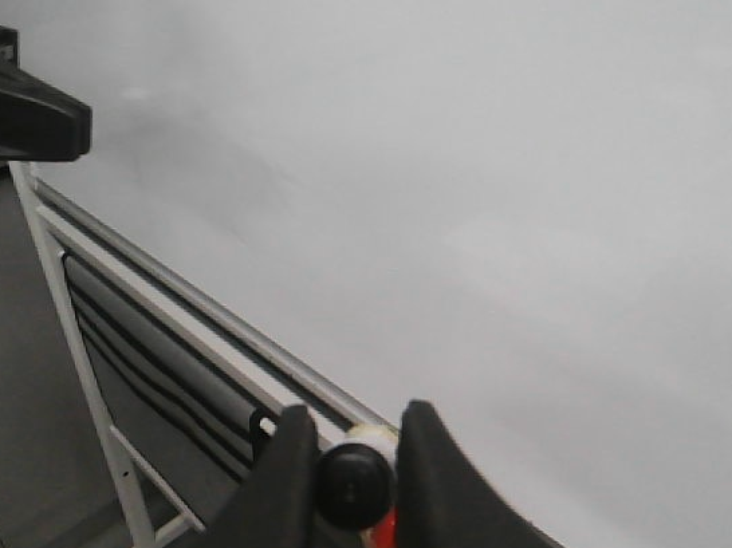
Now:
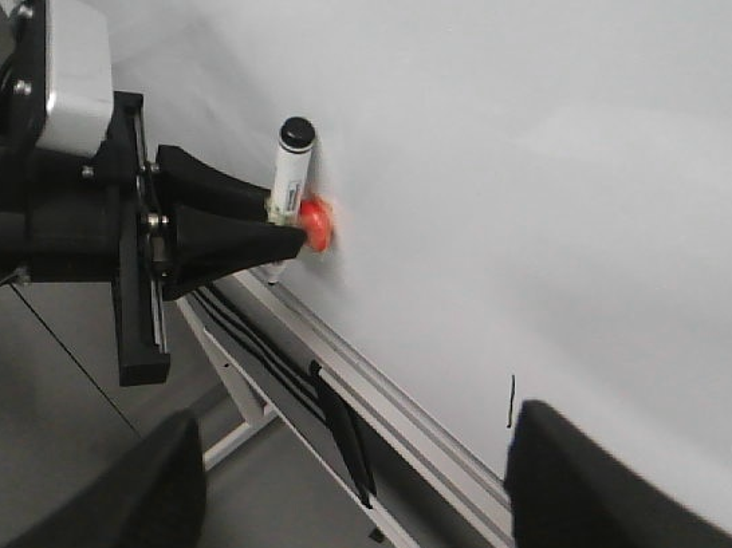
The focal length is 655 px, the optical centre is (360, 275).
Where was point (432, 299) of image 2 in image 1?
[411, 275]
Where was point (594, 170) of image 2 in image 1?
[576, 98]
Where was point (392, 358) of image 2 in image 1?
[355, 364]
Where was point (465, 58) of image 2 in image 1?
[477, 23]
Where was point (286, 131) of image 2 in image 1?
moved
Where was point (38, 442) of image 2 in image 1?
out of view
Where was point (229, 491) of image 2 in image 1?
out of view
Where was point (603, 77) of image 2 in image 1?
[588, 16]
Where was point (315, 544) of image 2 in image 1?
out of view
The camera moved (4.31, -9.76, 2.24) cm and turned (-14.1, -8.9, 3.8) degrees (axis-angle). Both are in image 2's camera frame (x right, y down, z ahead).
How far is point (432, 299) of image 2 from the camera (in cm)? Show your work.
Same point in image 1: (411, 275)
Lens distortion: small
Corrected for the turn = (411, 275) rotated by (14.1, 8.9, -3.8) degrees = (514, 101)
Shift in y = 101 - 299 = -198 px
Pixels from centre = 101 - 275 = -174 px
Depth = (focal length · move down - pixels from centre · move ahead) / shift = (655 · (-9.76) - (-174) · 2.24) / (-198) = (-6392.8 - (-389.76)) / (-198) = -6003.04 / (-198) = 30.3 cm
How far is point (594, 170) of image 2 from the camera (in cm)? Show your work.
Same point in image 1: (576, 98)
Lens distortion: small
Corrected for the turn = (576, 98) rotated by (14.1, 8.9, -3.8) degrees = (708, -134)
Shift in y = -134 - 170 = -304 px
Pixels from centre = -134 - 275 = -409 px
Depth = (focal length · move down - pixels from centre · move ahead) / shift = (655 · (-9.76) - (-409) · 2.24) / (-304) = (-6392.8 - (-916.16)) / (-304) = -5476.64 / (-304) = 18.0 cm
